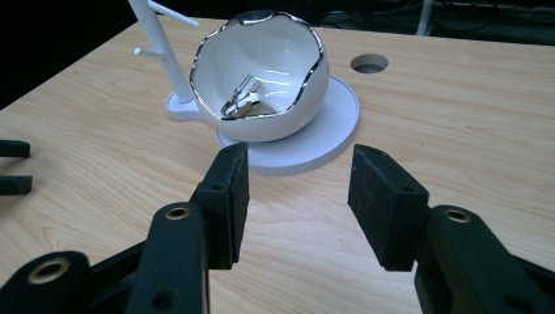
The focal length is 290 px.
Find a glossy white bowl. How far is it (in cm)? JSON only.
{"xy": [266, 46], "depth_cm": 31.4}
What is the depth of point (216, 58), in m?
0.31
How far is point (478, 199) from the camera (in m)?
0.24
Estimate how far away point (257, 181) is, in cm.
29.1
